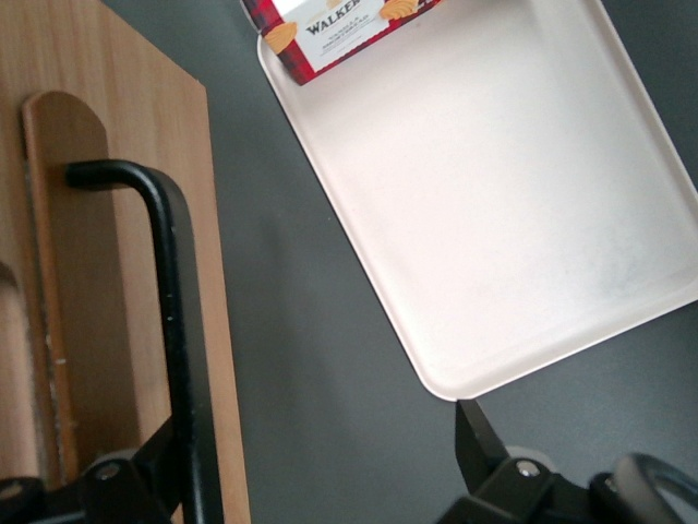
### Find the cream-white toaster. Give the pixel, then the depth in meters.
no cream-white toaster visible

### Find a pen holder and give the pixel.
not in the image

